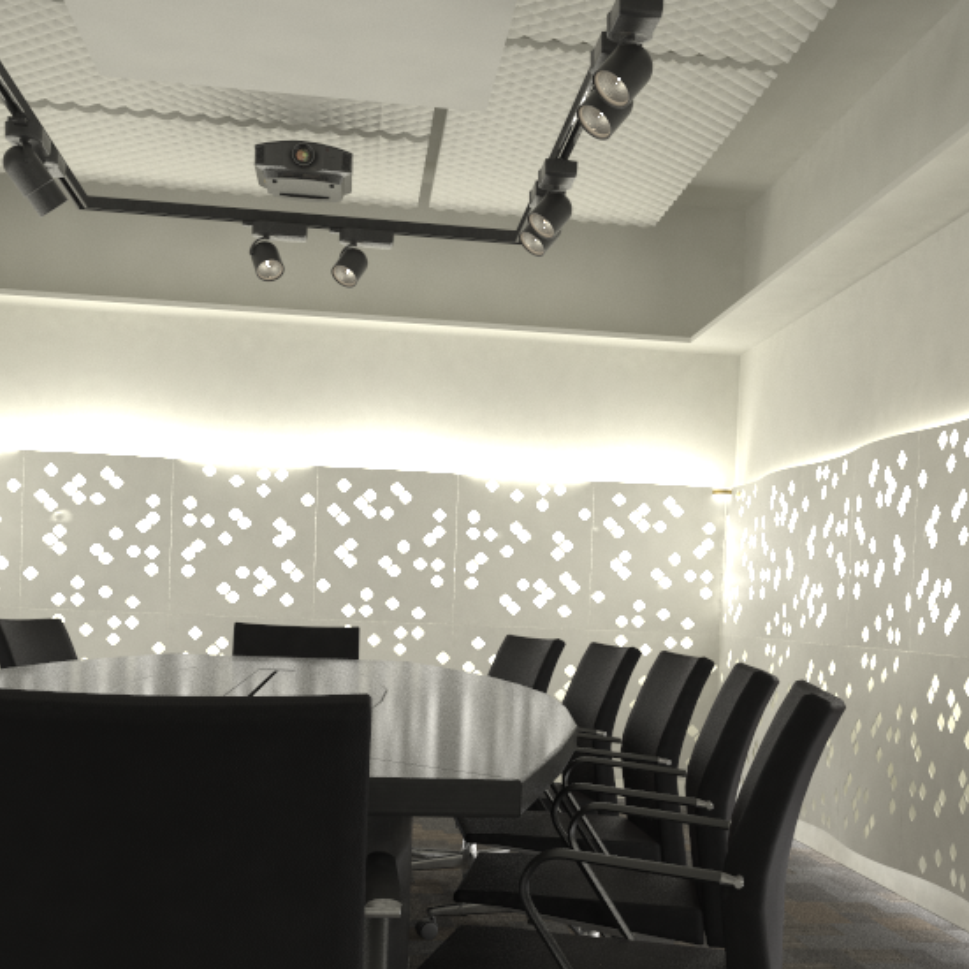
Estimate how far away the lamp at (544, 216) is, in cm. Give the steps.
Edges: (561, 190), (534, 256)
True size ≈ 20.9 cm
Size in pixels = sqrt((561 - 534)^2 + (256 - 190)^2) = 71 px
Focal length ≈ 1560 px
Depth = focal length * true size / size in pixels = 1560 * 20.9 / 71 = 459.2 cm
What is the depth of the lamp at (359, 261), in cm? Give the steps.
Edges: (338, 235), (393, 235)
True size ≈ 18.2 cm
Size in pixels = 393 - 338 = 55 px
Depth = focal length * true size / size in pixels = 1560 * 18.2 / 55 = 516.2 cm
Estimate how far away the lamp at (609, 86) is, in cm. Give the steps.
Edges: (629, 42), (597, 139)
True size ≈ 22.4 cm
Size in pixels = sqrt((629 - 597)^2 + (139 - 42)^2) = 102 px
Depth = focal length * true size / size in pixels = 1560 * 22.4 / 102 = 342.6 cm
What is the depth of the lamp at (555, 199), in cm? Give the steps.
Edges: (567, 159), (542, 241)
True size ≈ 24.0 cm
Size in pixels = sqrt((567 - 542)^2 + (241 - 159)^2) = 86 px
Depth = focal length * true size / size in pixels = 1560 * 24.0 / 86 = 435.3 cm
